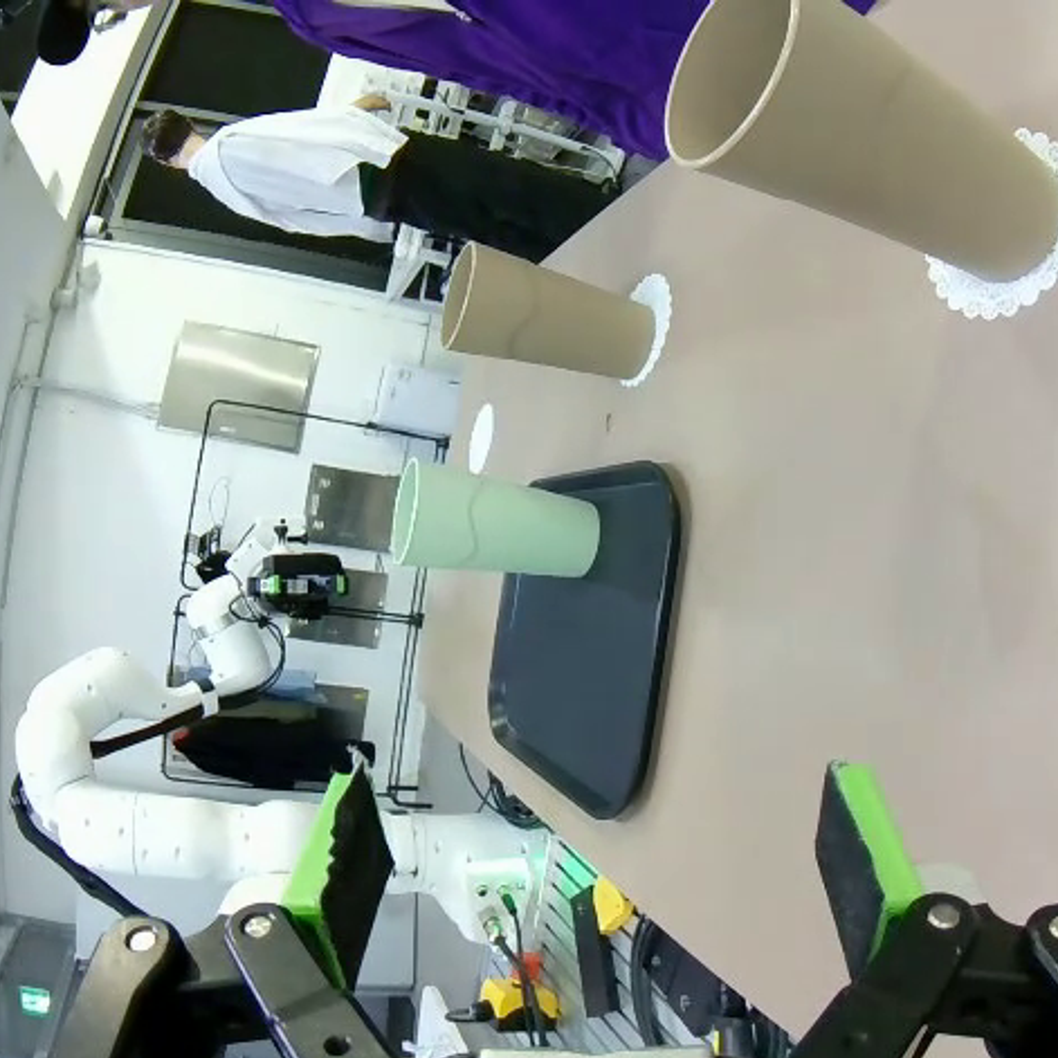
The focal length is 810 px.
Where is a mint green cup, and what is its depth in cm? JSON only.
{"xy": [457, 517], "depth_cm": 60.9}
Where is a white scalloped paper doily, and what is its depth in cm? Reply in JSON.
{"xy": [976, 297], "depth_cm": 33.1}
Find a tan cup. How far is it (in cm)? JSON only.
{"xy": [796, 102], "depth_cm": 22.5}
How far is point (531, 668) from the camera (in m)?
0.753
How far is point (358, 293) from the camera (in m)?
4.395
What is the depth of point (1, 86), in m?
3.239
